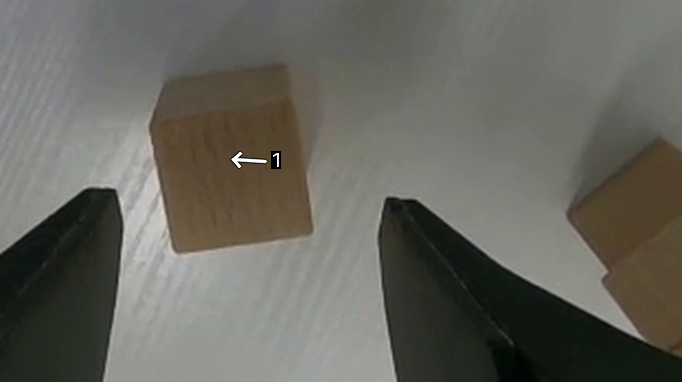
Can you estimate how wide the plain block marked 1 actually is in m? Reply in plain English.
Looks like 0.029m.

